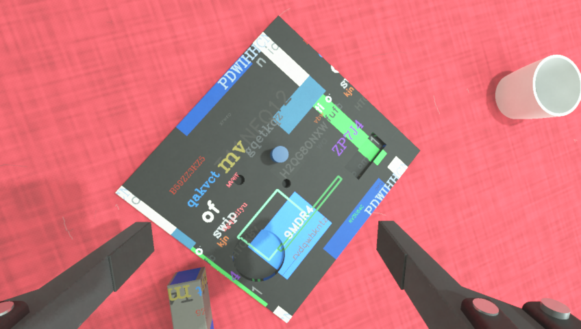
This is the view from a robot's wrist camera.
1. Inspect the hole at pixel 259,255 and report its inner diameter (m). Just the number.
0.038
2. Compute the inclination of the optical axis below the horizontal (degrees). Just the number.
80
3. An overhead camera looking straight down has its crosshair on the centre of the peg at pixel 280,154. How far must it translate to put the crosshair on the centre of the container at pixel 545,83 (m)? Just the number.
0.226
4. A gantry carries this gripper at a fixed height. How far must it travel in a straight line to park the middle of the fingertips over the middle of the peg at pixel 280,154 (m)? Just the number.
0.039
